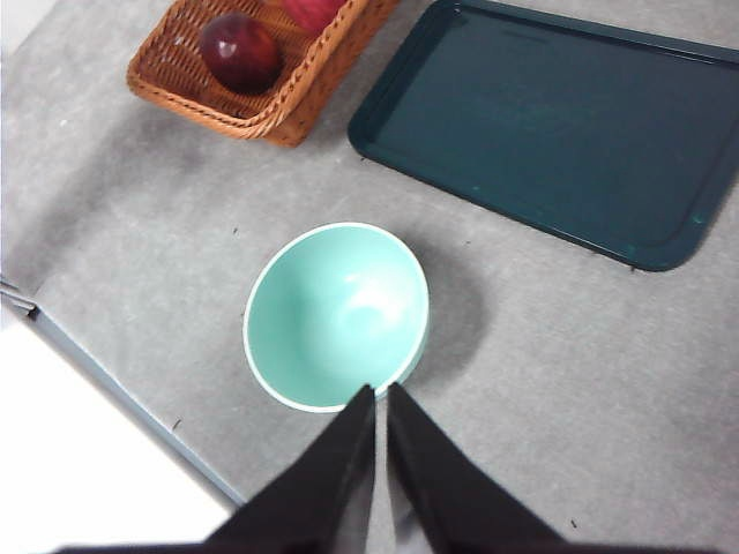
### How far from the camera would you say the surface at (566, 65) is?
Around 384 millimetres

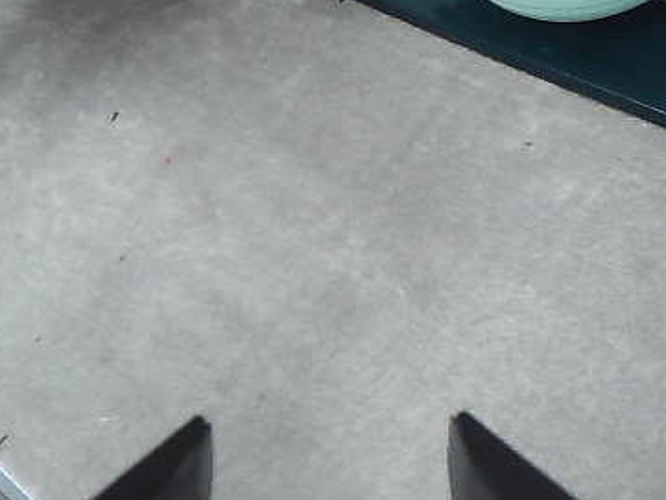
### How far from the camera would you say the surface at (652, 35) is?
Around 326 millimetres

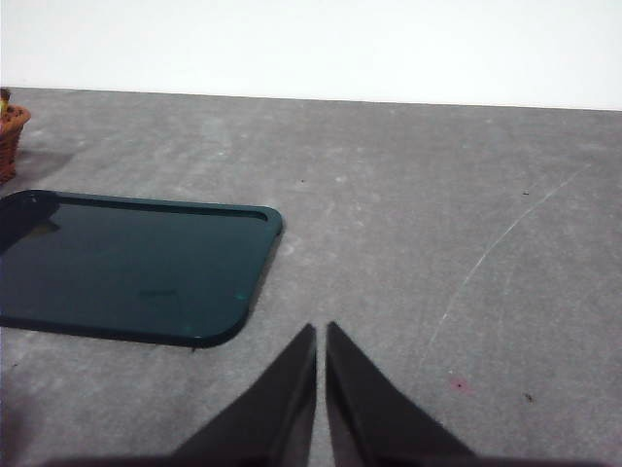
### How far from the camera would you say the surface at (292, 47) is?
Around 655 millimetres

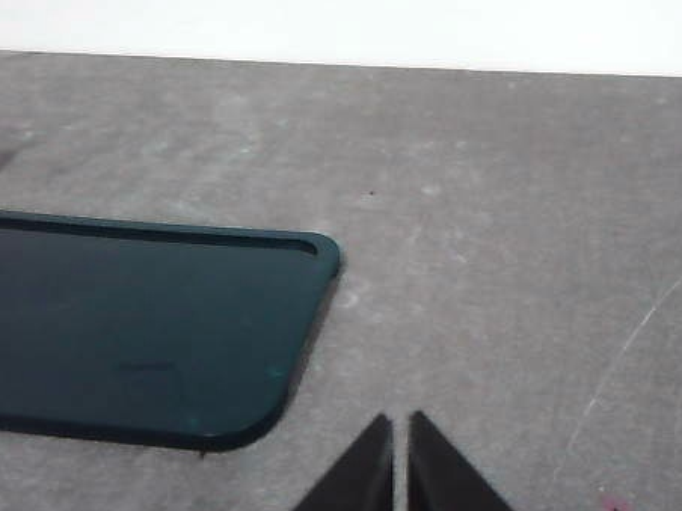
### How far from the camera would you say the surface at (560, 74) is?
Around 667 millimetres

